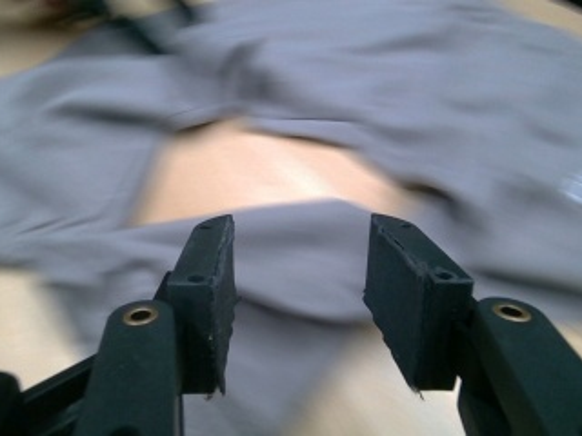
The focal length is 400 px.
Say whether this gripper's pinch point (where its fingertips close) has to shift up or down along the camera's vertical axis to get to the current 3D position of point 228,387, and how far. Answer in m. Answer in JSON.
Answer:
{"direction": "down", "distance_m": 0.073}

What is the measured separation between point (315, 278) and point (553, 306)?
0.424 ft

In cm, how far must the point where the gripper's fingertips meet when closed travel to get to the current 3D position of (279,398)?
10.3

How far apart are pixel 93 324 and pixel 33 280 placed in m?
0.046

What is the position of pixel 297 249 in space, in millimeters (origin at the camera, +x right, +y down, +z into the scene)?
(3, 18, 230)

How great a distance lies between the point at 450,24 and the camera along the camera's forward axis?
1.325 ft

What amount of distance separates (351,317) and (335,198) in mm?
80

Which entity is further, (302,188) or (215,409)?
(302,188)

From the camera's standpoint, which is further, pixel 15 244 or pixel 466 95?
pixel 466 95

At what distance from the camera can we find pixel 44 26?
365 mm

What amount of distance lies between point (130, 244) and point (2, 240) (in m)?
0.075

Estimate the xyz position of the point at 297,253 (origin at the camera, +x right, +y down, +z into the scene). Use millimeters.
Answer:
(3, 20, 229)

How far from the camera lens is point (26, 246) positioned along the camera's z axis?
21.9cm

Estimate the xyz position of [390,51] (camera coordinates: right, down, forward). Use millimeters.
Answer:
(90, -153, 367)

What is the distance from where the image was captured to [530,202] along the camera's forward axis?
26.5 cm

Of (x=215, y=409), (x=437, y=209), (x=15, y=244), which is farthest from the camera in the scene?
(x=437, y=209)

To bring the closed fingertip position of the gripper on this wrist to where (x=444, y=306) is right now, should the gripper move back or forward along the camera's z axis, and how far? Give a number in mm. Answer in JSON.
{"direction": "back", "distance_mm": 42}

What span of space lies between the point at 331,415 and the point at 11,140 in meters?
0.275

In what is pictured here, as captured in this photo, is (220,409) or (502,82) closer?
(220,409)

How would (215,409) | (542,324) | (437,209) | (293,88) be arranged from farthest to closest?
(293,88)
(437,209)
(215,409)
(542,324)

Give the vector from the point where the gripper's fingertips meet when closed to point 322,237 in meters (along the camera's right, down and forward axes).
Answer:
(0.016, 0.005, 0.124)

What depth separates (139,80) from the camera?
309 mm

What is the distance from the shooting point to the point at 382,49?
0.368 m

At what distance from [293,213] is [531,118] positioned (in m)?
0.214

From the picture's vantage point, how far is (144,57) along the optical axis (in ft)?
1.063

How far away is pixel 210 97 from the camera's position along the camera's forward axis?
1.019 ft

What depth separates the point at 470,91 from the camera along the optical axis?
0.336 meters
